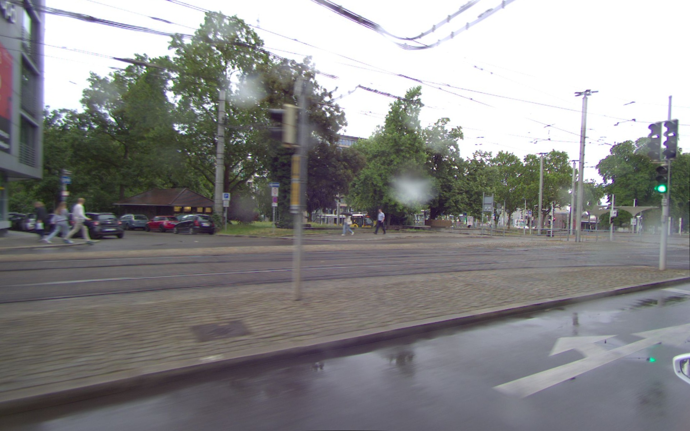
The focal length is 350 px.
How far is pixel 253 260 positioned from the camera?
900 cm

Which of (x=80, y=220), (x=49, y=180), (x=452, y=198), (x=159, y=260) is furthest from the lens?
(x=49, y=180)

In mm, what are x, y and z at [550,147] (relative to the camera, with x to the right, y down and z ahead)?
(36593, -12376, 64026)

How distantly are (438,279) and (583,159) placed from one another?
27871 mm

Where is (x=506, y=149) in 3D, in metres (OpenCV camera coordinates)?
(32.51, -13.58, 72.65)

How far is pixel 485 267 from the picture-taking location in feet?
30.0

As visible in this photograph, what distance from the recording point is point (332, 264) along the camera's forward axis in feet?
29.0

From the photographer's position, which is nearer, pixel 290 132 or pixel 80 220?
pixel 290 132

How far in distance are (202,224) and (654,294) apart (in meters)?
26.2

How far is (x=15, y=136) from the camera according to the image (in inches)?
704

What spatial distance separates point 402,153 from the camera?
3298cm

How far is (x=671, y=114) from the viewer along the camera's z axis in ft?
34.3

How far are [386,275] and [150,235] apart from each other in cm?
1548

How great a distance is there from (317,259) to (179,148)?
29.0 meters

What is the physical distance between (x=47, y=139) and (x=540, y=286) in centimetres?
6369

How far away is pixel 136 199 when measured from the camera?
38.8 meters

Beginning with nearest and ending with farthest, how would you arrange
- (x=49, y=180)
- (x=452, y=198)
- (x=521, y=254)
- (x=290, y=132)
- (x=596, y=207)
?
(x=290, y=132), (x=521, y=254), (x=452, y=198), (x=49, y=180), (x=596, y=207)

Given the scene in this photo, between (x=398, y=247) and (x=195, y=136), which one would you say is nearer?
(x=398, y=247)

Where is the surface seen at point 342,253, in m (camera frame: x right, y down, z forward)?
(-0.18, 1.17, 12.39)

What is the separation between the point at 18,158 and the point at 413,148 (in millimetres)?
28757

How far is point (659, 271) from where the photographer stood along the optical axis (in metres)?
8.95

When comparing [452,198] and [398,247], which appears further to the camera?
[452,198]

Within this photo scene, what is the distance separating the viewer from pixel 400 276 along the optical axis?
24.0 ft
